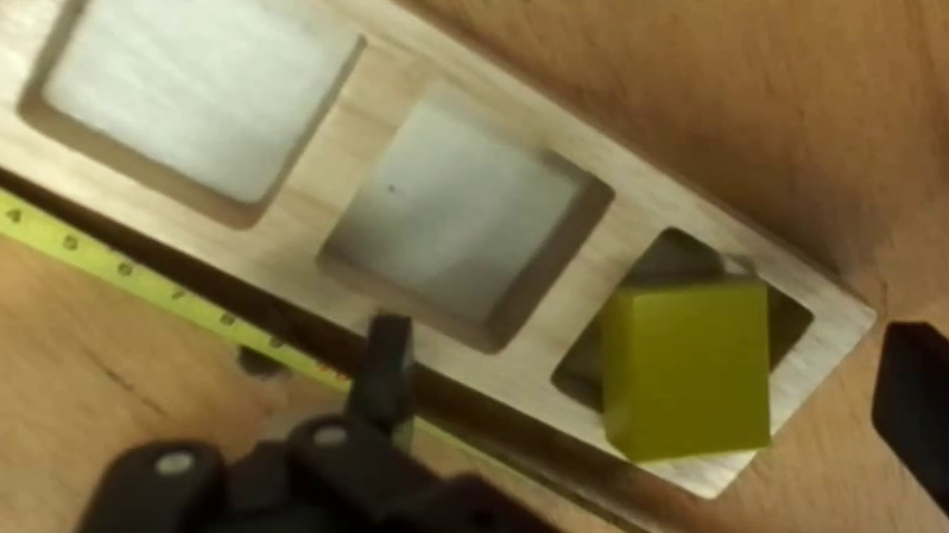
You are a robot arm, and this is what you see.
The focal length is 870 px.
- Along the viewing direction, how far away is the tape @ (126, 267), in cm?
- Looking through the camera, the tape @ (126, 267) is about 15.4 cm away.
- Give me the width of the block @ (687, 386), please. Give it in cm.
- For the block @ (687, 386), the width is 3.0 cm.
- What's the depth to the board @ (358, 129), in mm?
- Measured from the camera, the board @ (358, 129) is 140 mm away.
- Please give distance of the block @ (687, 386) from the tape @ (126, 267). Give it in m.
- The block @ (687, 386) and the tape @ (126, 267) are 0.102 m apart.
